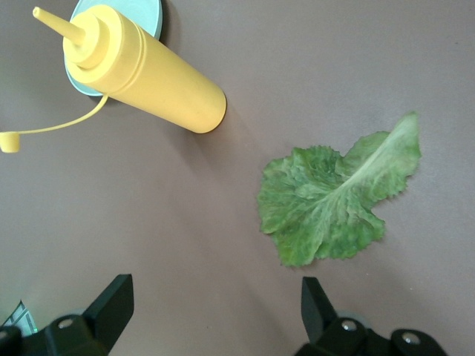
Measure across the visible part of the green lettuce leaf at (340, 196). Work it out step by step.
Actual size ≈ 14.3 cm
Edges: (261, 221), (407, 176)
Size in pixels = √((407 - 261)² + (221 - 176)²) = 153 px
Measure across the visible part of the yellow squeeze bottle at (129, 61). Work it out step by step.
Actual size ≈ 6.0 cm
Edges: (107, 95), (148, 34)
Size in pixels = √((148 - 107)² + (95 - 34)²) = 73 px
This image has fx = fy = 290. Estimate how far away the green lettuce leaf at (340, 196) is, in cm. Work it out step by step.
Depth = focal length × actual size / size in pixels = 290 × 14.3 / 153 = 27.1 cm
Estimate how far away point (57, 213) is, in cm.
47.1
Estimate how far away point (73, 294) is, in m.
0.434
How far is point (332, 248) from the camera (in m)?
0.280
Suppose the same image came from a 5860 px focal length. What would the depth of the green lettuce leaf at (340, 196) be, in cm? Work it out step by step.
Depth = focal length × actual size / size in pixels = 5860 × 14.3 / 153 = 547.7 cm
